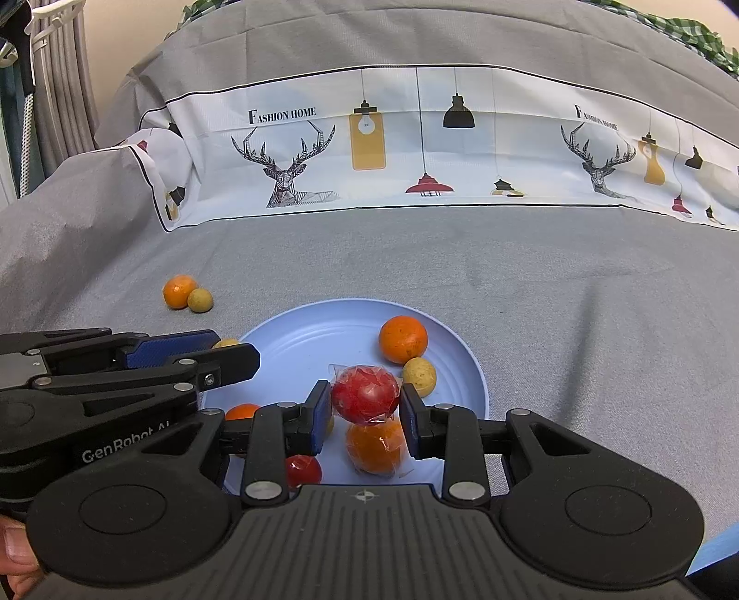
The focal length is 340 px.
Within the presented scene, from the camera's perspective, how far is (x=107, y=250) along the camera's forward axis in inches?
15.16

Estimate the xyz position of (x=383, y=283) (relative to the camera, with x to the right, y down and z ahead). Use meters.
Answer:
(0.017, -0.028, 0.366)

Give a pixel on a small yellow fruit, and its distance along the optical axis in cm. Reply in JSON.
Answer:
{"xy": [200, 300], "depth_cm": 33.9}

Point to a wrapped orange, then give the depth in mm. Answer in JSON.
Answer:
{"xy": [376, 446], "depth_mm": 188}

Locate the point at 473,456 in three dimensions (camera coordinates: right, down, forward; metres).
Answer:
(0.024, 0.033, 0.070)

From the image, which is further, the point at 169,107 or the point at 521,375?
the point at 169,107

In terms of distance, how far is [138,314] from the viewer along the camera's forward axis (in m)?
0.350

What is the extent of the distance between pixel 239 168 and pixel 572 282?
1.902ft

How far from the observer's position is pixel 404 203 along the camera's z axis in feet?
1.720

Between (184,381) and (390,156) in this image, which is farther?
(390,156)

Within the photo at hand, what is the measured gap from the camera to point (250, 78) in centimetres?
52.5

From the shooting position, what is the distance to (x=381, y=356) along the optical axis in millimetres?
281

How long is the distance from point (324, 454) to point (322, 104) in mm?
583

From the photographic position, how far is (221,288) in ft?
1.245

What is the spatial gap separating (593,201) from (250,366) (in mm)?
628

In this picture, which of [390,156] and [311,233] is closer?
[311,233]

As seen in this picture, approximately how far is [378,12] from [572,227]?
1.666ft

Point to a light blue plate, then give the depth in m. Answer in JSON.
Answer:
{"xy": [300, 351], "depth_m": 0.290}

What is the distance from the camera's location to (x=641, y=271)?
13.80 inches

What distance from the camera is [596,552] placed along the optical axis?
3.5cm
